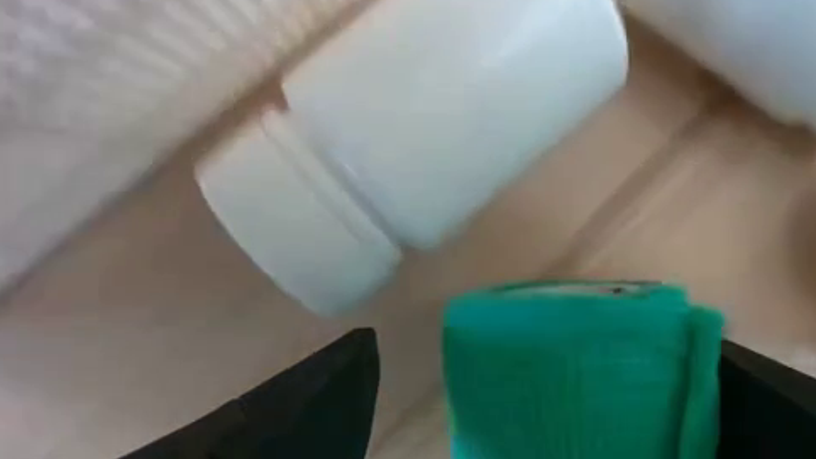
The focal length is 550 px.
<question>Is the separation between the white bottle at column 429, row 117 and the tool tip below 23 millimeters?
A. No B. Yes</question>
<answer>A. No</answer>
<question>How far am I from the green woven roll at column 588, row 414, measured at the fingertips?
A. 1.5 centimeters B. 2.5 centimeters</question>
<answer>B. 2.5 centimeters</answer>
